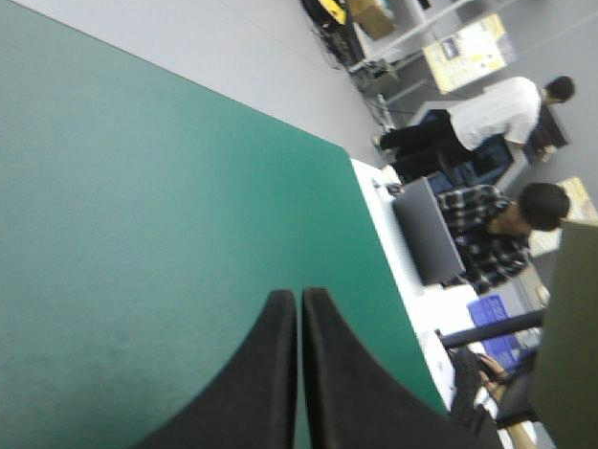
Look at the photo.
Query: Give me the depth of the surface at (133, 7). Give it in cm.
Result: 187.1 centimeters.
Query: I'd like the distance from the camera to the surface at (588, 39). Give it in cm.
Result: 380.9 centimeters.
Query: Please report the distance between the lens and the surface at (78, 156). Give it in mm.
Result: 431 millimeters.
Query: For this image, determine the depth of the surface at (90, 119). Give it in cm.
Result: 46.3 centimeters.
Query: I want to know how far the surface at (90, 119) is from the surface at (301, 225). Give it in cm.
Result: 37.2 centimeters.
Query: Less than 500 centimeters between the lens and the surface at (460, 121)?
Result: Yes.
